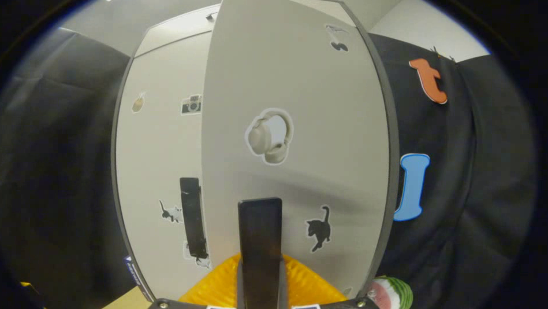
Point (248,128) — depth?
6.9 inches

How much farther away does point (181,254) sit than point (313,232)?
3.1 inches

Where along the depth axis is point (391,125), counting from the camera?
9.0 inches

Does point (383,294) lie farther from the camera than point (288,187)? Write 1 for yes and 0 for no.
1

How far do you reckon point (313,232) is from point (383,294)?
24.1 inches

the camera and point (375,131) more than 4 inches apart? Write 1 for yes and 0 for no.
1

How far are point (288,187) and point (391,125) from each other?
7.4 inches

